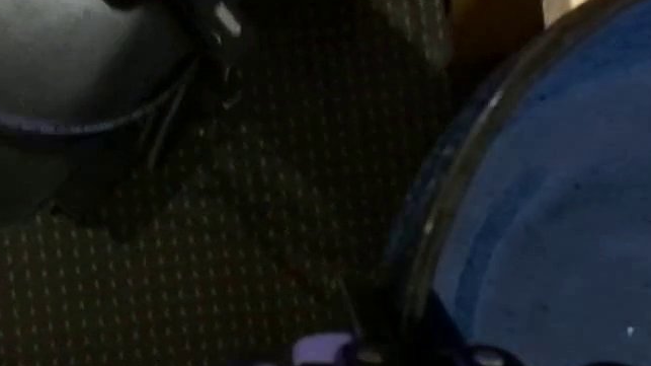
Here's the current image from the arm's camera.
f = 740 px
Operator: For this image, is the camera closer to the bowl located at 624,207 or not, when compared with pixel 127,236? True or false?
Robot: true
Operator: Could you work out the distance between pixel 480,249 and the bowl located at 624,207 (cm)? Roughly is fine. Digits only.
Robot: 4
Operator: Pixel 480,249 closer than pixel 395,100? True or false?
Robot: true
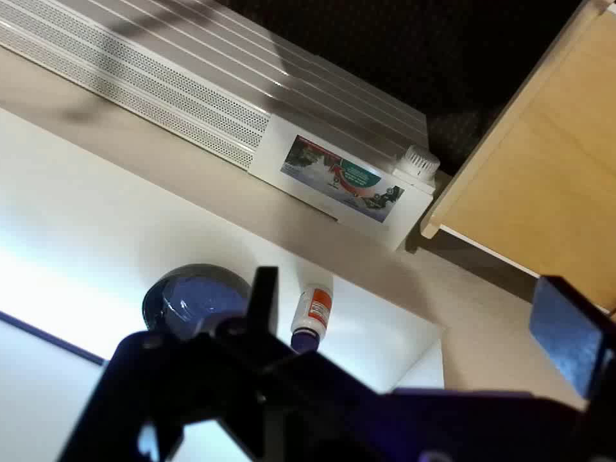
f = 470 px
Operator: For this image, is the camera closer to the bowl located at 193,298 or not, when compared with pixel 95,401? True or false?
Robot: false
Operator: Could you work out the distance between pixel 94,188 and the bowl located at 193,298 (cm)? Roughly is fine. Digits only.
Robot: 21
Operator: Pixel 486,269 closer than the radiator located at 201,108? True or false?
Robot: false
